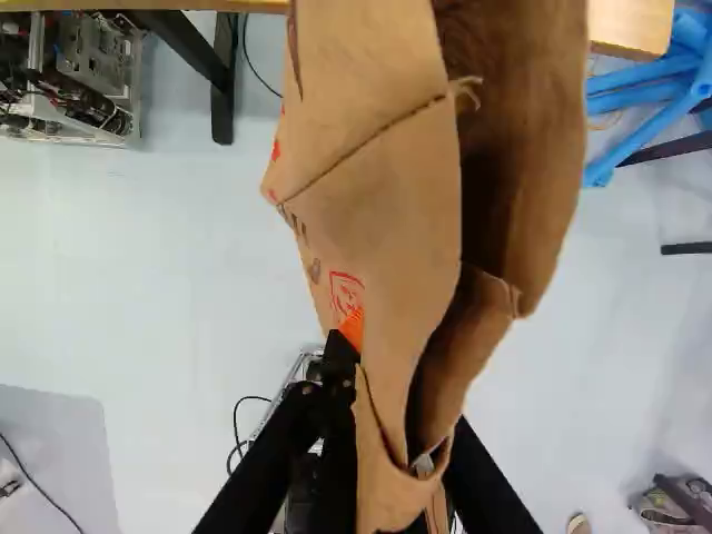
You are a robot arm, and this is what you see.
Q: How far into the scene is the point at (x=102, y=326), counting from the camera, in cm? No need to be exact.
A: 118 cm
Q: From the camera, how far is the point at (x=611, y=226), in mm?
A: 1076 mm
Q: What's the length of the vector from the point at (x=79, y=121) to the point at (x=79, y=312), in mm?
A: 859 mm
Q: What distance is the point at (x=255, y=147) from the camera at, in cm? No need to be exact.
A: 104 cm
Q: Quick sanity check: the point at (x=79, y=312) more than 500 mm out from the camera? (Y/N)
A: Y
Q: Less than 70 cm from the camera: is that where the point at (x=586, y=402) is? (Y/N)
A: N
